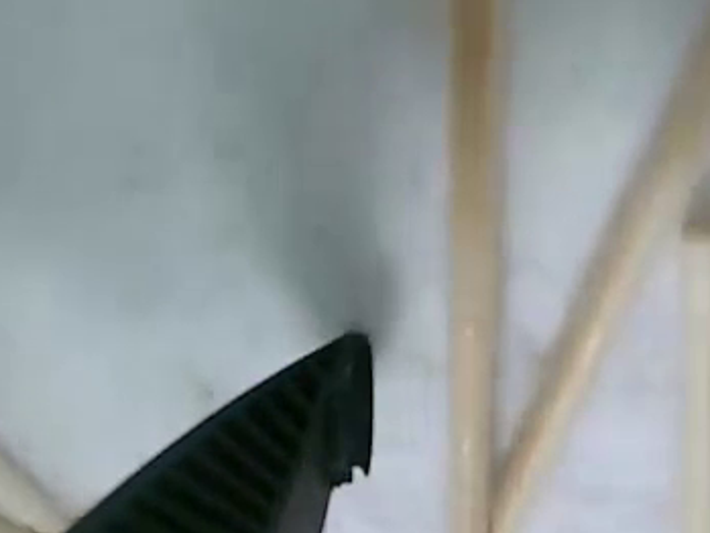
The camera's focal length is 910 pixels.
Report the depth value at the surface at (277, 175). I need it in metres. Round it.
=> 0.11 metres
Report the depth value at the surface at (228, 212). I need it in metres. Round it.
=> 0.12 metres
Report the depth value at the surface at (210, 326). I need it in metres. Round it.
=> 0.13 metres
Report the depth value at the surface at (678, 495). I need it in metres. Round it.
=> 0.13 metres
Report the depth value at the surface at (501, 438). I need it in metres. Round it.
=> 0.13 metres
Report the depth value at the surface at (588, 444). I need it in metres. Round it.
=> 0.13 metres
